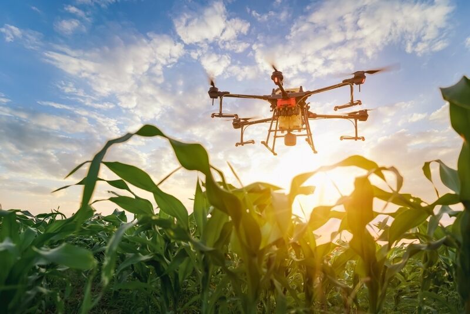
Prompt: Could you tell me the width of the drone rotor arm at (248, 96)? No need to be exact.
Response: It's about 4 cm across.

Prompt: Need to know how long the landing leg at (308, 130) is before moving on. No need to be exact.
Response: close to 55 cm

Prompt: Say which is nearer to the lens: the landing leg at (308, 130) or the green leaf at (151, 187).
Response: The green leaf.

